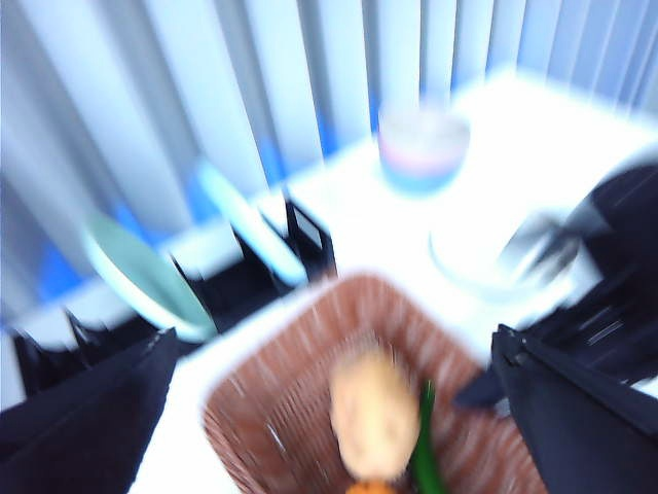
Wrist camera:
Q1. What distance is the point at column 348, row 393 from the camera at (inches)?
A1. 15.0 inches

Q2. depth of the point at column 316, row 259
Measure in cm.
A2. 69.2 centimeters

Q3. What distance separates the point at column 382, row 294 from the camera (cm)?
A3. 45.7 centimeters

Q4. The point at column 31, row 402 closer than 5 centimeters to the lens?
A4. no

